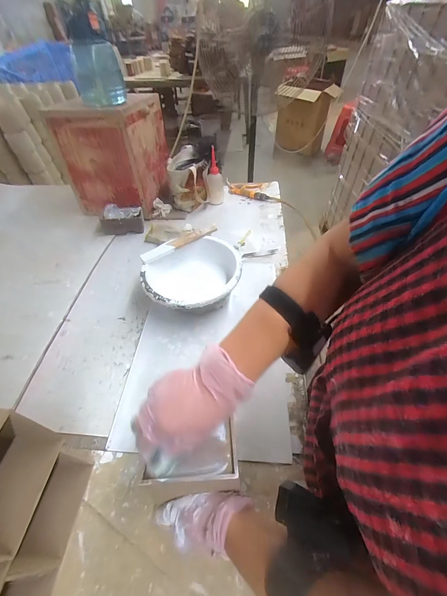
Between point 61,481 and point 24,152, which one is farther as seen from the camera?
point 24,152

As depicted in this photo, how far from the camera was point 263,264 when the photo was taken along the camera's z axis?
0.69 meters

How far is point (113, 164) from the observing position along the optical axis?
72.5 centimetres

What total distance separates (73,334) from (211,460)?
1.353 feet

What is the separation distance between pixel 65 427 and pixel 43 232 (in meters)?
0.67

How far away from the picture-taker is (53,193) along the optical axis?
1025 millimetres

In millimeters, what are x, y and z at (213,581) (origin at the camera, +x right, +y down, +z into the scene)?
(-13, 348, 320)

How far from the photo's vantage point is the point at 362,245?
0.738 feet

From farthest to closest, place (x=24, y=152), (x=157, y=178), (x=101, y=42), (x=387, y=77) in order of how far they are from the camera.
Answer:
(x=24, y=152) → (x=387, y=77) → (x=157, y=178) → (x=101, y=42)

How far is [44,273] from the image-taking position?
69.5 cm

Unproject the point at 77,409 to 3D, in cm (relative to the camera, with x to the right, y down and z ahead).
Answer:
(-26.1, 19.9, 46.2)

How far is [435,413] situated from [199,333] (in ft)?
1.48

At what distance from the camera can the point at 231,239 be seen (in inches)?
30.67

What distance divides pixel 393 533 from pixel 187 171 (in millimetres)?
881

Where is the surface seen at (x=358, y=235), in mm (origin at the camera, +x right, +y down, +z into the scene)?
(119, -55, 227)

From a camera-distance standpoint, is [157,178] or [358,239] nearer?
[358,239]

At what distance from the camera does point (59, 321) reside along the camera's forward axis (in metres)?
0.57

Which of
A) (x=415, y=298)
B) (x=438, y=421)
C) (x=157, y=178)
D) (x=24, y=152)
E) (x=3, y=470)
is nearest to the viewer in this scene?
(x=438, y=421)

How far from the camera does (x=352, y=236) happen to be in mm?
232

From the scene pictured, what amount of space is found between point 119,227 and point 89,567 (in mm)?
739

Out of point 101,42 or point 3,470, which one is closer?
point 3,470

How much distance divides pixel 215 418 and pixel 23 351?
46.8cm

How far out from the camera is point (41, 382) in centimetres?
47.1
